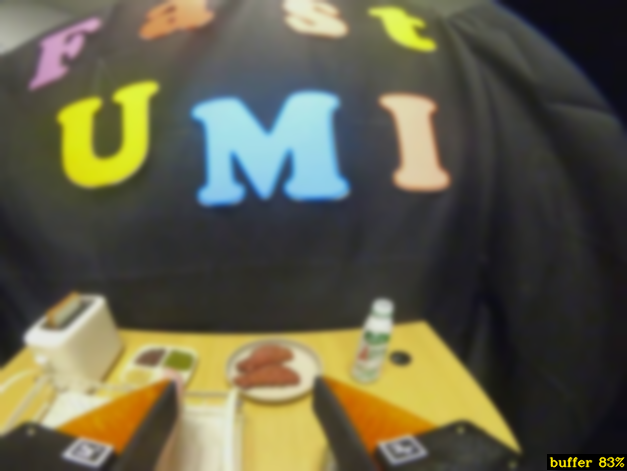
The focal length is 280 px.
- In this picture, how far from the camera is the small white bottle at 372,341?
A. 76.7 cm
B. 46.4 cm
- B
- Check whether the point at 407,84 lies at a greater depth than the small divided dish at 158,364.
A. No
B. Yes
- B
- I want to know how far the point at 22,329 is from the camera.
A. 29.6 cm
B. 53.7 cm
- B
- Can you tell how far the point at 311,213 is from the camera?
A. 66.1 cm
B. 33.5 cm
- A
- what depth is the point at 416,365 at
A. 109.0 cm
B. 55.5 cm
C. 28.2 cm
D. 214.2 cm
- B
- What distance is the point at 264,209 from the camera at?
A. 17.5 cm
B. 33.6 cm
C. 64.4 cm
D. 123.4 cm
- C
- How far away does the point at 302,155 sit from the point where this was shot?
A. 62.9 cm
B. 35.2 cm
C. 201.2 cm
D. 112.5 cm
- A
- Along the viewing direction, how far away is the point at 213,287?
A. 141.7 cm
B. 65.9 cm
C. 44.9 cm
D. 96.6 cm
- B
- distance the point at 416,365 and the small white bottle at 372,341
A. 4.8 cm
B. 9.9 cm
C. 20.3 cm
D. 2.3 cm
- C
